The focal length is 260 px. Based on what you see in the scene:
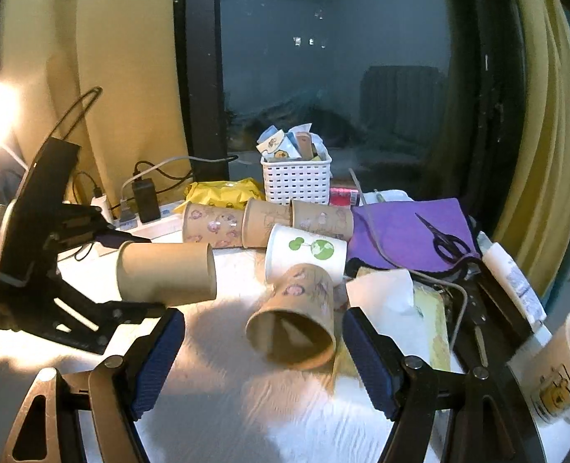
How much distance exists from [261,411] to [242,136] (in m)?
0.49

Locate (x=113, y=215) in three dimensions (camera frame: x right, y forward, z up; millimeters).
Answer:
(-310, 388, 33)

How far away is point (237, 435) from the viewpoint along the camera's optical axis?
14.8 centimetres

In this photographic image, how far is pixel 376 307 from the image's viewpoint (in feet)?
0.60

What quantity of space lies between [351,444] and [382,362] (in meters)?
0.14

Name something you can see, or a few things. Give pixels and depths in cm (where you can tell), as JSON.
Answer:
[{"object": "white cloth", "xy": [267, 435], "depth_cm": 15.0}, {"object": "patterned cup", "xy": [294, 317]}, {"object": "purple cloth", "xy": [400, 236], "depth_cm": 33.1}, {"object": "white basket", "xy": [295, 180], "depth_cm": 36.5}]

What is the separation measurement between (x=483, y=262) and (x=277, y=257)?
10.33 inches

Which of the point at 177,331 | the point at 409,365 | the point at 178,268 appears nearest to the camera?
the point at 409,365

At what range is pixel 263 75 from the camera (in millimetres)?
472

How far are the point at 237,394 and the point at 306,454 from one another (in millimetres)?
79

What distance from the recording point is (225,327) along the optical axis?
0.24m

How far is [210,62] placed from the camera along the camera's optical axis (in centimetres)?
37.3

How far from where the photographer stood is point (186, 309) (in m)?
0.26

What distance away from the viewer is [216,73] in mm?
386

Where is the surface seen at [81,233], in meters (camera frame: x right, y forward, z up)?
(-0.156, 0.151, 0.001)

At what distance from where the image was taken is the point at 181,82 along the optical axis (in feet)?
1.24

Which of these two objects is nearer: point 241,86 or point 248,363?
point 248,363

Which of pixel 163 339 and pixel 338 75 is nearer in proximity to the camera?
pixel 163 339
